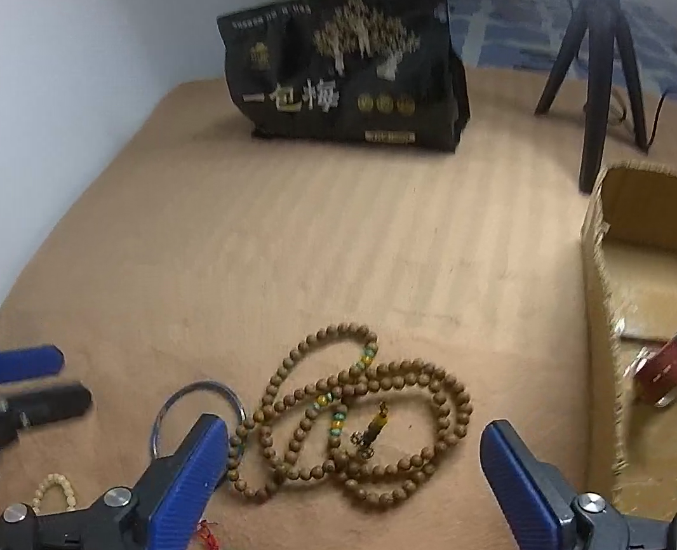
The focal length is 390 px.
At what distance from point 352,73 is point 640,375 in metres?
0.31

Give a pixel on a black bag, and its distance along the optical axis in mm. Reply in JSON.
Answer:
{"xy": [347, 75], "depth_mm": 314}

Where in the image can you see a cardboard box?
(598, 317)

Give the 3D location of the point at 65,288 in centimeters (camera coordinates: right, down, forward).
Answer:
(-28.4, 0.6, 33.4)

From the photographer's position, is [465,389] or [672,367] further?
[465,389]

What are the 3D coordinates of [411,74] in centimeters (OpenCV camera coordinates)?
(5.7, -16.4, 28.3)

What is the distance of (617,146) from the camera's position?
0.29m

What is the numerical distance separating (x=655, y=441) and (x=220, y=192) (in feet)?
1.27

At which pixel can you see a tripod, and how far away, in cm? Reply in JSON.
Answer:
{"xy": [595, 63], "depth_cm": 21.8}

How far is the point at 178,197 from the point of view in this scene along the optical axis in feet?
1.22

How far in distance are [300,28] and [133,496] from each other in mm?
358

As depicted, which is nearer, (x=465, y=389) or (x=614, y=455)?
(x=614, y=455)

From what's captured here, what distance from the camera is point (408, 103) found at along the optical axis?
0.30m

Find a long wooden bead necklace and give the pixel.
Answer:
[411, 374]

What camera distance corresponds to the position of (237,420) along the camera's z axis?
20.8 cm

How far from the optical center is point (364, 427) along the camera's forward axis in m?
0.19

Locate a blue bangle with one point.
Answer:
(201,387)

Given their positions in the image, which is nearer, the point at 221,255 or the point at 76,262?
the point at 221,255

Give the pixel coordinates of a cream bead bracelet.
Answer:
(55,488)

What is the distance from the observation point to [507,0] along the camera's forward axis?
0.73 metres

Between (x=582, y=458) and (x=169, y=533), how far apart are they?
0.18m

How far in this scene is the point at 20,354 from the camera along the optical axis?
16.5cm

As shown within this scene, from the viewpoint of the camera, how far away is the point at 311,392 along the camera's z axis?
7.95 inches
